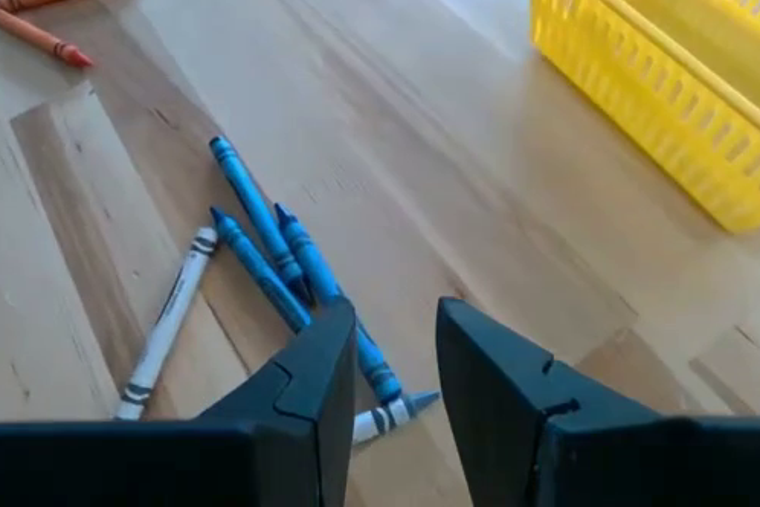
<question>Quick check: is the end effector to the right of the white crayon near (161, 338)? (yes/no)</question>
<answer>yes</answer>
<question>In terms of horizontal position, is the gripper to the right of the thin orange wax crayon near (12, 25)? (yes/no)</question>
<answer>yes</answer>
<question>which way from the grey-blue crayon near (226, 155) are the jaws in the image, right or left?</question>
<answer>right</answer>
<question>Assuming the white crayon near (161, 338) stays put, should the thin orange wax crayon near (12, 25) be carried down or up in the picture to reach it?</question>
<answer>down</answer>
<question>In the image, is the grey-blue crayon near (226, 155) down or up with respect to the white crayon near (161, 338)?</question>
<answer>up</answer>
